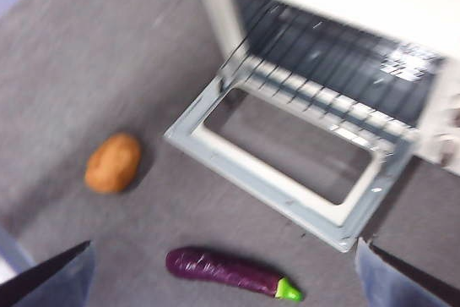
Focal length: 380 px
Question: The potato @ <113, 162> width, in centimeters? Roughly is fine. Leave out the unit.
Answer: 7

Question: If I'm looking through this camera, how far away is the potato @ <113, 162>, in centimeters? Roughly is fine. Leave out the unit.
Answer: 54

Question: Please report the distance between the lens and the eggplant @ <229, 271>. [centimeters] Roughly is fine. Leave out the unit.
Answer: 45

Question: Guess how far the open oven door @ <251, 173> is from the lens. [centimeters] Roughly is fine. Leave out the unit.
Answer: 49

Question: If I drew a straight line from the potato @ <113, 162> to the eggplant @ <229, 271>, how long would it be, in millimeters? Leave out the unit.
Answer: 228

